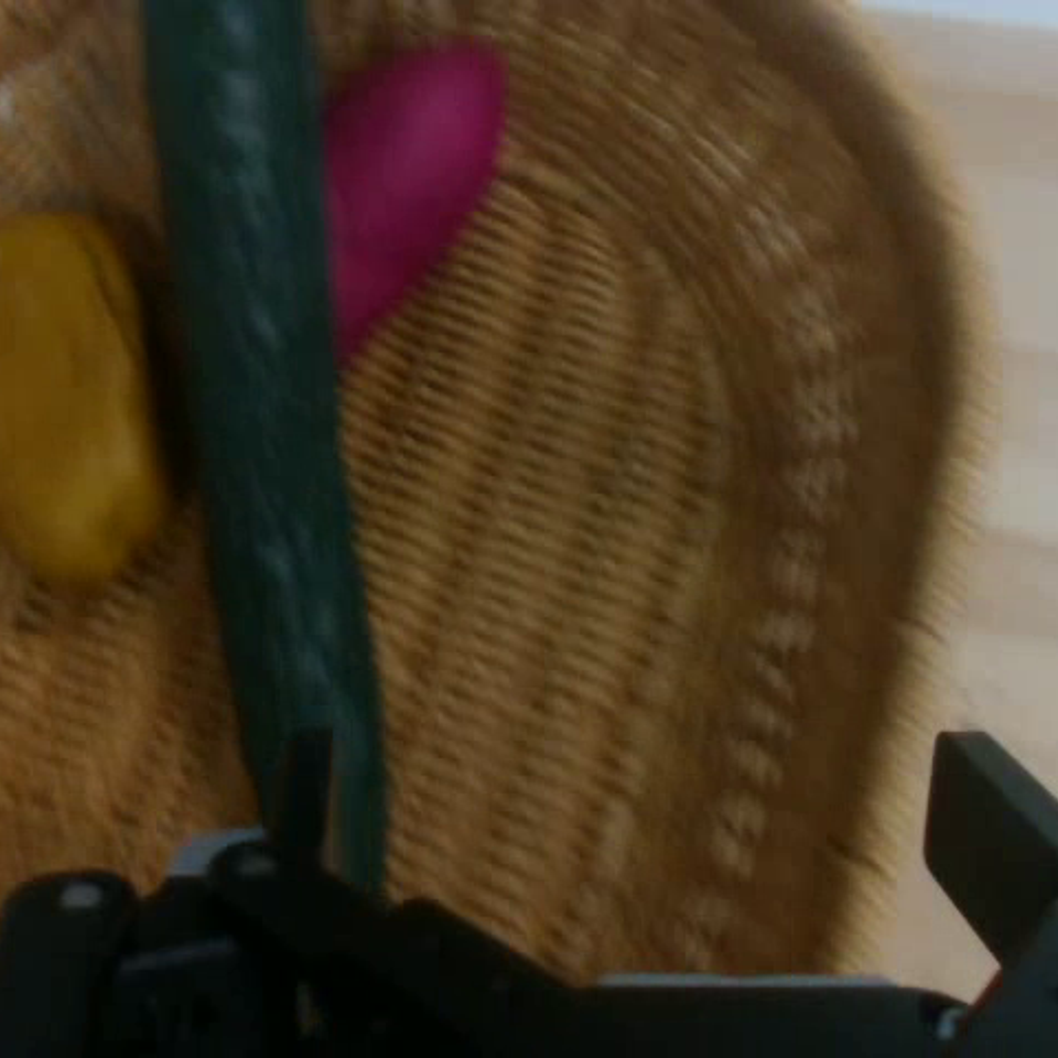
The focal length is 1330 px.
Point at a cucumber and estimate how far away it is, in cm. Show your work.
Location: (234, 93)
Endpoints: (197, 451), (337, 437)
Span in pixels = sqrt((337 - 197)^2 + (451 - 437)^2) = 141 px
Real span ≈ 3.1 cm
Depth = focal length * real span / span in pixels = 1330 * 3.1 / 141 = 29.2 cm
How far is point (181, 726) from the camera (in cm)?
33.8
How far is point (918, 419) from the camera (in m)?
0.28
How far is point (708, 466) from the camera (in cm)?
33.1
